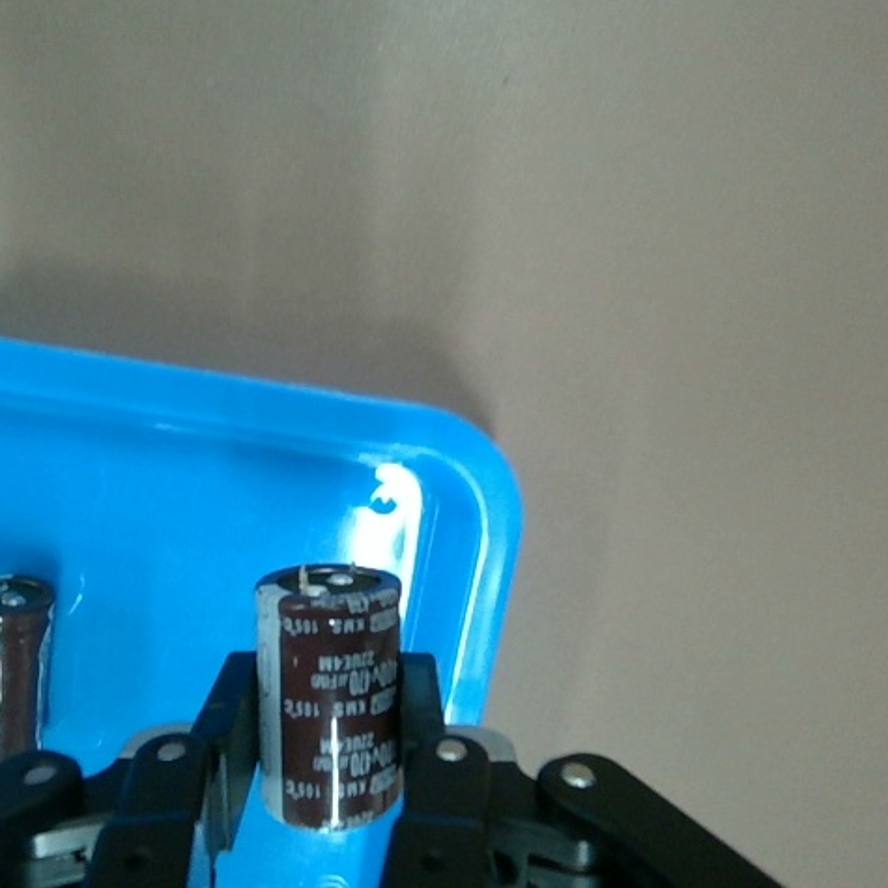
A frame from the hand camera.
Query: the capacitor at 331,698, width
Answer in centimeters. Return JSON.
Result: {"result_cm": 2.7}
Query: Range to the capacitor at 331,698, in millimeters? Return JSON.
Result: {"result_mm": 134}
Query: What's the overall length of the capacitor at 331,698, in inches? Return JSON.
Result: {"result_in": 2.0}
